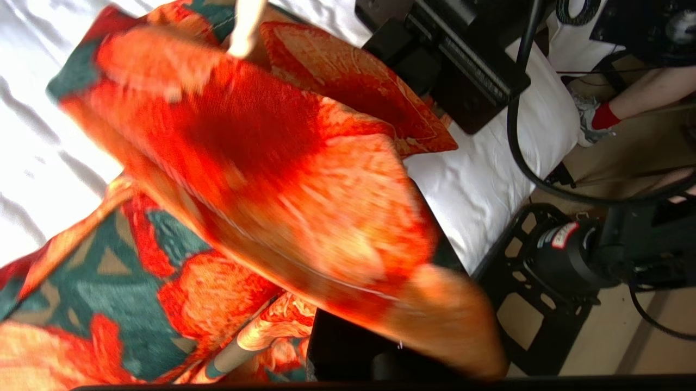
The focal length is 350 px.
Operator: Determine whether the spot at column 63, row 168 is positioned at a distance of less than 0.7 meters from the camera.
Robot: yes
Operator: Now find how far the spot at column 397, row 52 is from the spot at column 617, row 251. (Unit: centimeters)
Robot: 32.6 centimeters
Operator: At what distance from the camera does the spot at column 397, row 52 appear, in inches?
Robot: 8.1 inches
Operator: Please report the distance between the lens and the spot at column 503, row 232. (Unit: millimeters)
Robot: 515 millimeters
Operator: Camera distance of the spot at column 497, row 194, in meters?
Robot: 0.513 meters
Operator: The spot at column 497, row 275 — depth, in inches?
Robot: 18.8 inches
